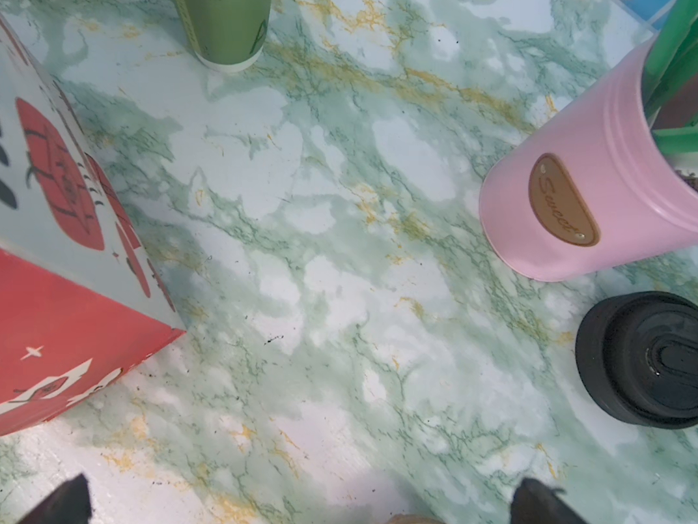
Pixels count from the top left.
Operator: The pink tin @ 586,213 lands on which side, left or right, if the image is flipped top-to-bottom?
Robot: right
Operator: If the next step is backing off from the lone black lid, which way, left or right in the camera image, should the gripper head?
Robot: left
